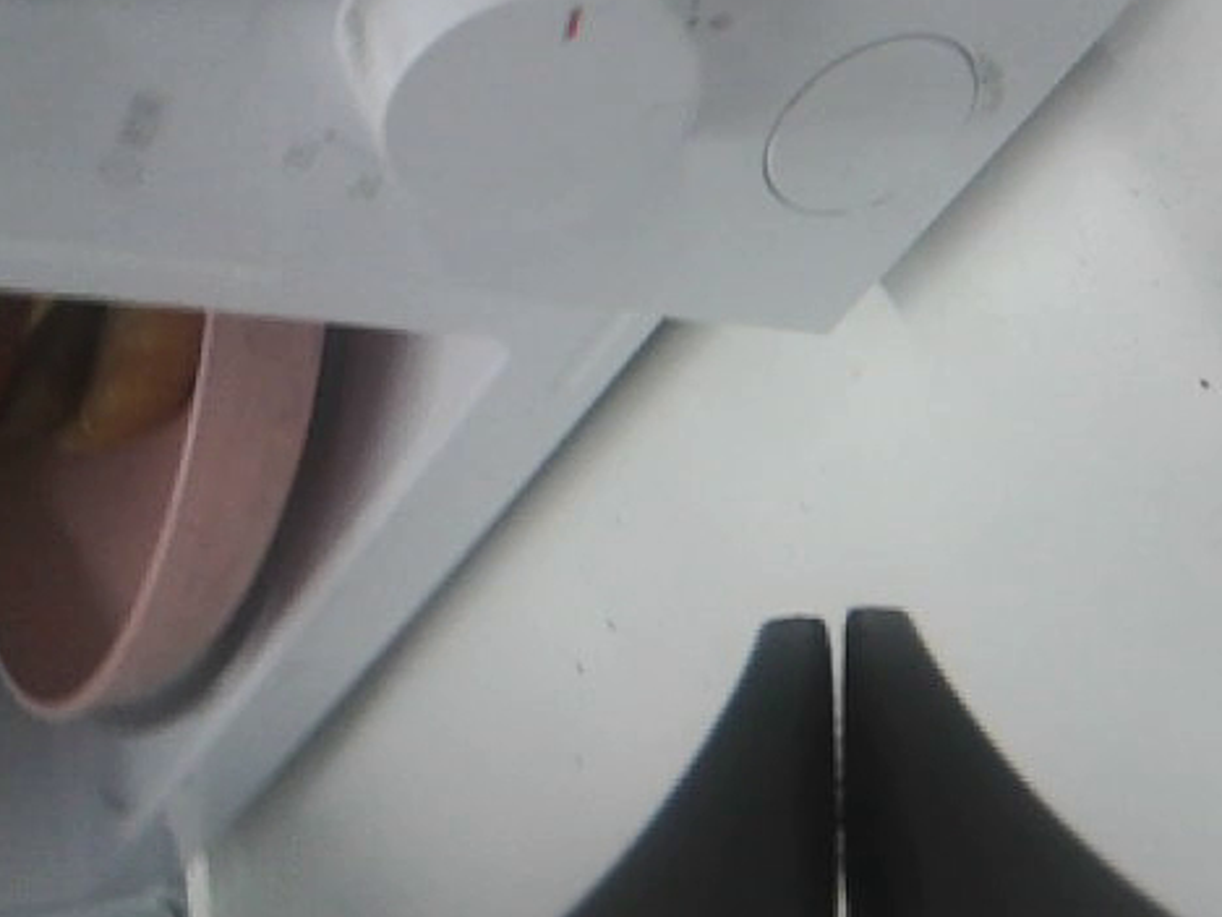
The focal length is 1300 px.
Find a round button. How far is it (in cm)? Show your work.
Location: (868, 126)
Edge pixels: (779, 195), (965, 56)
Size in pixels = sqrt((965 - 779)**2 + (195 - 56)**2) = 232 px
Real size ~ 3.2 cm
Depth = focal length * real size / size in pixels = 1300 * 3.2 / 232 = 17.9 cm
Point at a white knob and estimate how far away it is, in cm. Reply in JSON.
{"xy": [520, 50], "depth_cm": 13.0}
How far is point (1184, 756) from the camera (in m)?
0.191
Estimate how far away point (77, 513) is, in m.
0.364
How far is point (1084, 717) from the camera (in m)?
0.202
